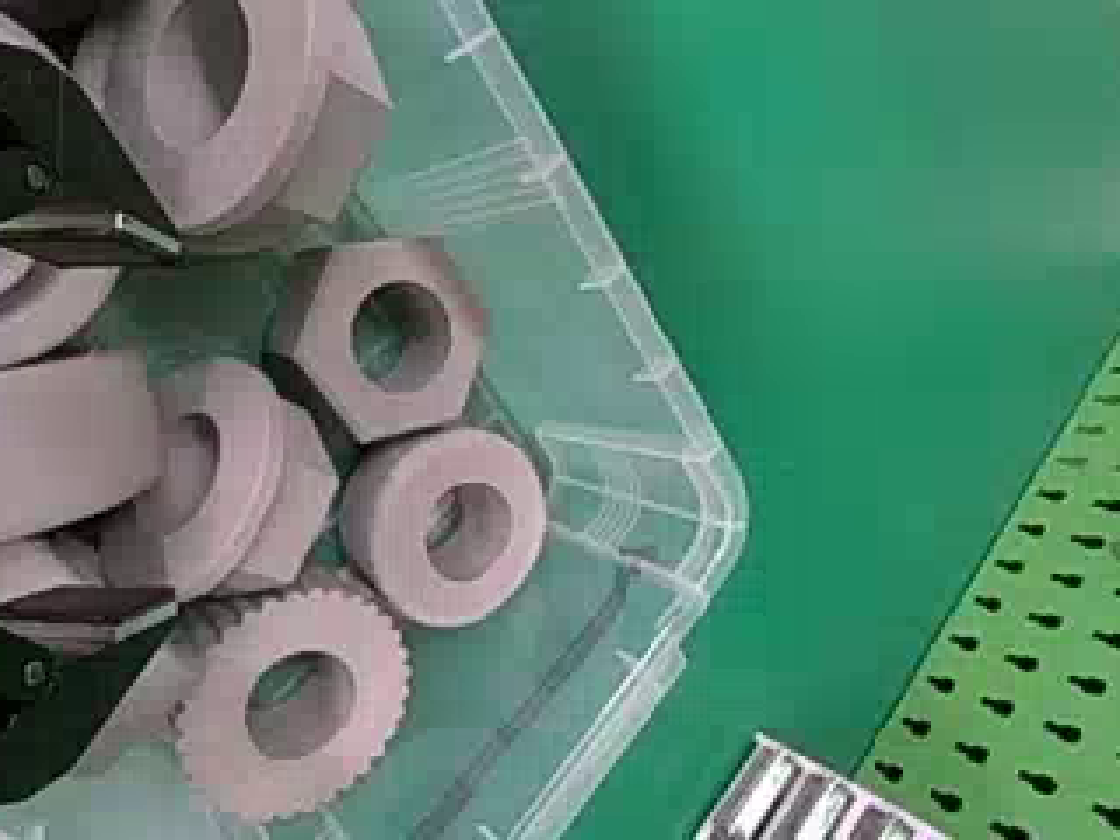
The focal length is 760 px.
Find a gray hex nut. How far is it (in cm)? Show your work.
Position in the image: (390, 274)
Edge pixels: (356, 246), (403, 433)
Size in the image = √((403 - 356)² + (433 - 246)²) = 193 px
Actual size ≈ 8.4 cm
Distance = focal length × actual size / size in the image = 760 × 8.4 / 193 = 33.1 cm
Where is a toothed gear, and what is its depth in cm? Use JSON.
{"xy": [281, 754], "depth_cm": 33.5}
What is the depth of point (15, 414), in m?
0.224
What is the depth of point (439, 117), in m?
0.281
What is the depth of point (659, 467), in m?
0.357
